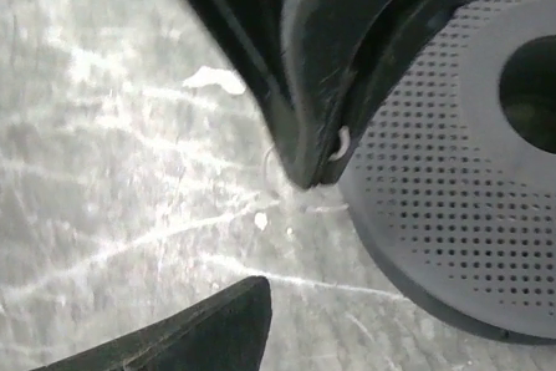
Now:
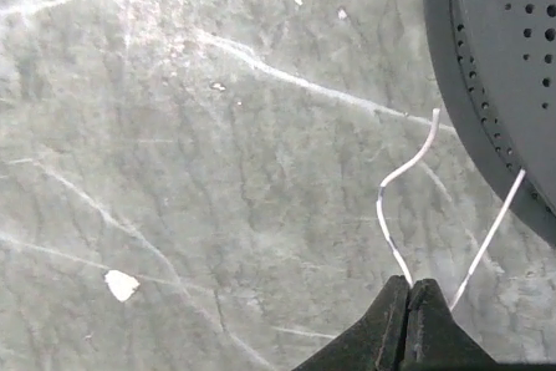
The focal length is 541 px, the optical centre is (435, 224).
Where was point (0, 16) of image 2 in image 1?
[86, 263]
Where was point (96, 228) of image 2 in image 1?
out of view
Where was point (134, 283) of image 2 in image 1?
out of view
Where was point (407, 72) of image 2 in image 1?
[333, 259]
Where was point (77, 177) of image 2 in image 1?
hidden
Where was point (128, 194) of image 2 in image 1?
hidden
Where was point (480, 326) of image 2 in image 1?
out of view
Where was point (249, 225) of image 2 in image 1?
out of view
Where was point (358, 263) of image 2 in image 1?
out of view
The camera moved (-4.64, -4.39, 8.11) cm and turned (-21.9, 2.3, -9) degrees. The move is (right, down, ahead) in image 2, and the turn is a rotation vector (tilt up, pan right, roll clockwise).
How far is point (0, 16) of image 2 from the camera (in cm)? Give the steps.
In image 1: (86, 263)
Lens distortion: too large to triangulate
Depth by eye ~ 15.6 cm
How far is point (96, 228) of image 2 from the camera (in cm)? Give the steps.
In image 1: out of view, so can't triangulate
Depth by eye ~ 16.6 cm
